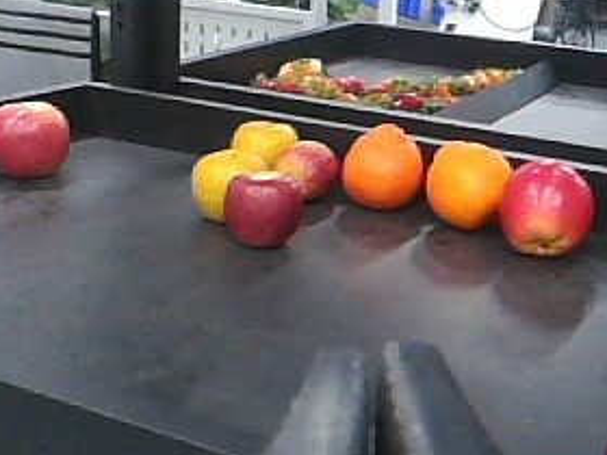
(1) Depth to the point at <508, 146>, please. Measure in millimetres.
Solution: 1287
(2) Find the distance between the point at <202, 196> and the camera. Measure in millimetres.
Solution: 1128
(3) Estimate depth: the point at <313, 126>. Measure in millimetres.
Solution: 1313
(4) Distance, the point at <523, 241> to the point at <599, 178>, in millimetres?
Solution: 143
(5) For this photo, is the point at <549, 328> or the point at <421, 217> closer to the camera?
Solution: point at <549, 328>
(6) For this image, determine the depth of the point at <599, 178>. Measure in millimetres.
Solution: 1144
